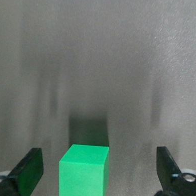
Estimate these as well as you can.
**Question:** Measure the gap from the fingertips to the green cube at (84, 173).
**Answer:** 2.0 cm

